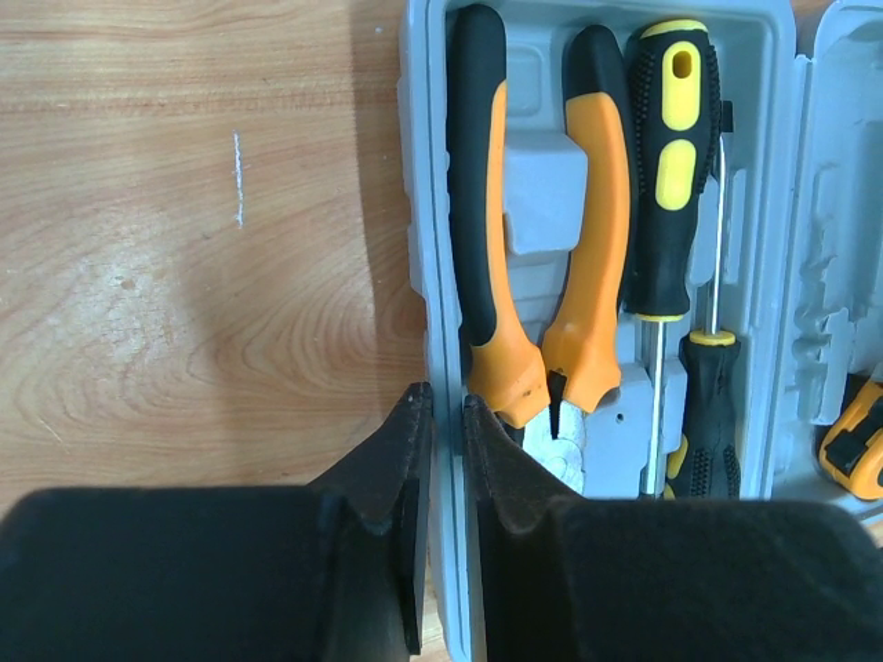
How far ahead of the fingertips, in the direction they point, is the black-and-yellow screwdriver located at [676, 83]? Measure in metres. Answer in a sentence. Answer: The black-and-yellow screwdriver located at [676, 83] lies ahead of the gripper tips, along the gripper axis, by 0.064 m.
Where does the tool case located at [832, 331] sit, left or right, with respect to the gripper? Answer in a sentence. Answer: From the hand's current position, the tool case located at [832, 331] is to the right.
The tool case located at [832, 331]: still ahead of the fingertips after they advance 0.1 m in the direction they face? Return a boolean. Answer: false
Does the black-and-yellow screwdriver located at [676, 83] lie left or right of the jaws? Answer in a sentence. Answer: Relative to the gripper, the black-and-yellow screwdriver located at [676, 83] is on the right.
